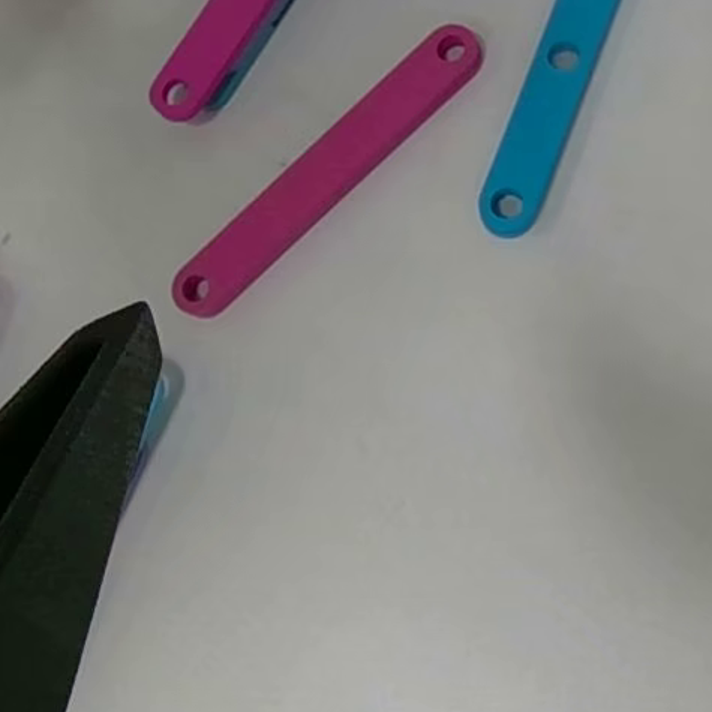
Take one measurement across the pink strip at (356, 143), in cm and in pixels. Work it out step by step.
True size ~ 12.8 cm
Edges: (181, 309), (474, 34)
Apparent size = sqrt((474 - 181)**2 + (309 - 34)**2) = 402 px
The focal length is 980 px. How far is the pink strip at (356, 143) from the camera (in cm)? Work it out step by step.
Distance from the camera = focal length * true size / apparent size = 980 * 12.8 / 402 = 31.2 cm
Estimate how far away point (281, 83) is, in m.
0.33
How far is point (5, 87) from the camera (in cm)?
35.4
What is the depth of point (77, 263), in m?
0.33
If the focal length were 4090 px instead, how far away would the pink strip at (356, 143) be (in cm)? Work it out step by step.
Distance from the camera = focal length * true size / apparent size = 4090 * 12.8 / 402 = 130.2 cm
